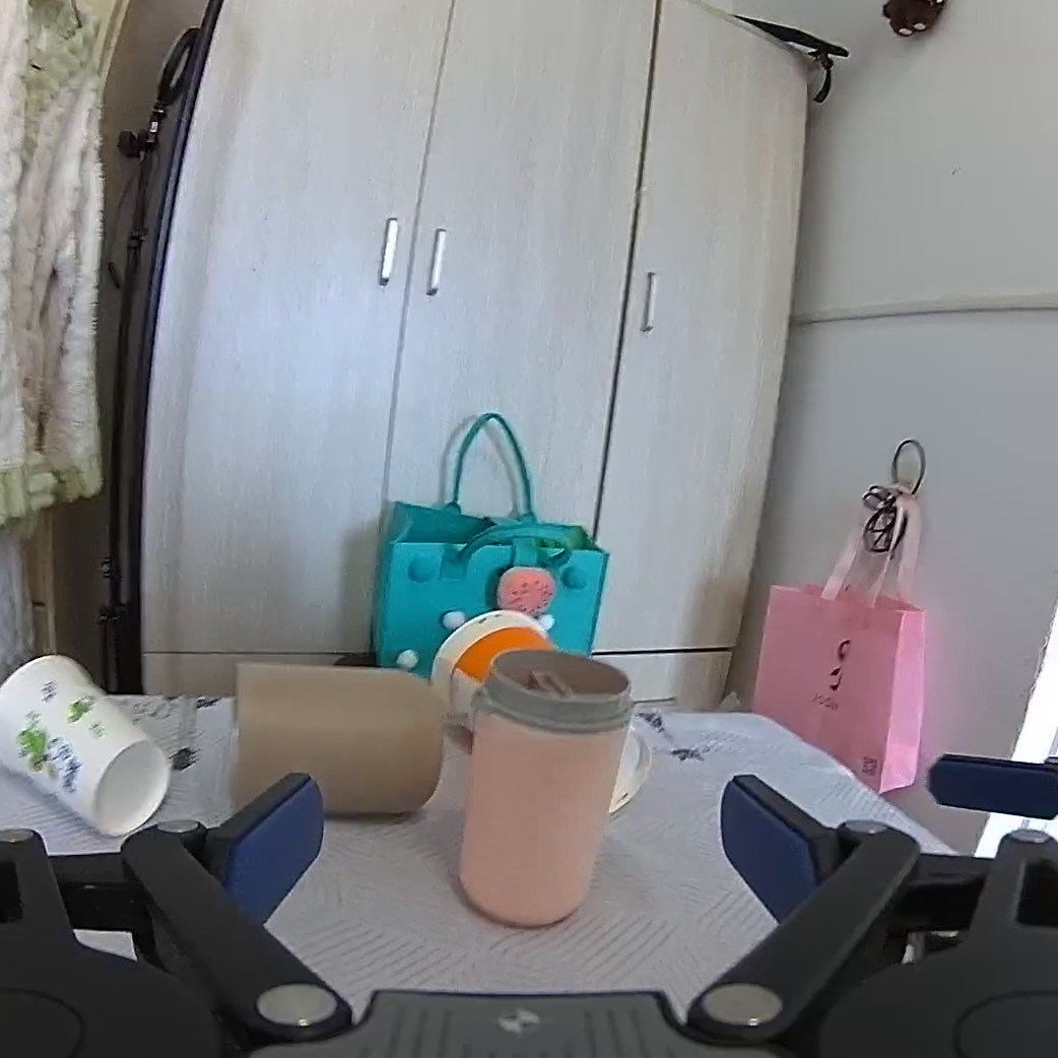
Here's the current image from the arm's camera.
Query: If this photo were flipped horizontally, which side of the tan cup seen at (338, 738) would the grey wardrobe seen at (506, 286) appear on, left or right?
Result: Left.
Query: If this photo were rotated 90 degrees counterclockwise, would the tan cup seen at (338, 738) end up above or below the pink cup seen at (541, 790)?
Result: Below.
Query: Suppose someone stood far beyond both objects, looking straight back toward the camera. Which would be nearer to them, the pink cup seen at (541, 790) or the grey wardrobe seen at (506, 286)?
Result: The grey wardrobe.
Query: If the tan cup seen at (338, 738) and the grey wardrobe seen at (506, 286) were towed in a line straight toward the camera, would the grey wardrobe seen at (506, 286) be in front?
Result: No.
